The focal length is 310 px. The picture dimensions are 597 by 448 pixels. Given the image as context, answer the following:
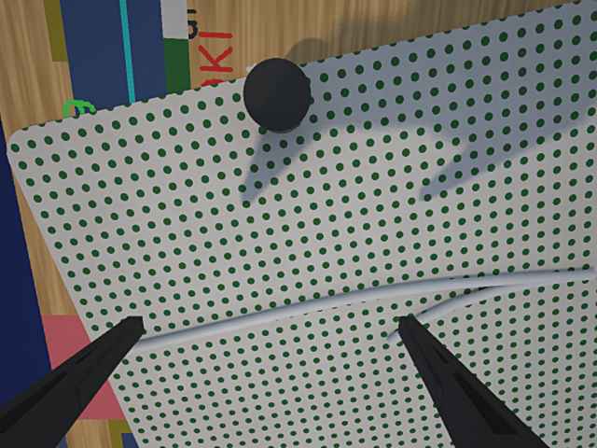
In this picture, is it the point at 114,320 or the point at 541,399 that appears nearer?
the point at 114,320

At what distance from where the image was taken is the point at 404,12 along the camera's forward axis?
0.155 metres

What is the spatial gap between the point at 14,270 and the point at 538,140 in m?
0.746

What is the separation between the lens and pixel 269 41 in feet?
0.512

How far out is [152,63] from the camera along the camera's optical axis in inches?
6.19

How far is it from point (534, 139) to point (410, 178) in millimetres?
71

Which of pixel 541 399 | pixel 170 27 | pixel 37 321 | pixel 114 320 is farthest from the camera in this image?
pixel 37 321

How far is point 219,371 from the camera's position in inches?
8.04

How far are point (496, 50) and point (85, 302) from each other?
0.896ft

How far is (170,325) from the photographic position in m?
0.194

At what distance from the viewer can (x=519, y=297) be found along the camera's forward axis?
196 millimetres

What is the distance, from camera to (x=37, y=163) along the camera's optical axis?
0.166 metres

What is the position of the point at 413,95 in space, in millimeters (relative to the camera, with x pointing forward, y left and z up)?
(163, -61, 68)

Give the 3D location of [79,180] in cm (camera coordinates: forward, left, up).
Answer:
(16.9, 12.1, 2.4)

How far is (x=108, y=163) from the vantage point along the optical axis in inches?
6.59

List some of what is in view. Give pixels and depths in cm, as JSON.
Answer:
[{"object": "cylinder", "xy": [277, 95], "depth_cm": 12.3}]

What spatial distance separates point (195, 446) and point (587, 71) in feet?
1.102
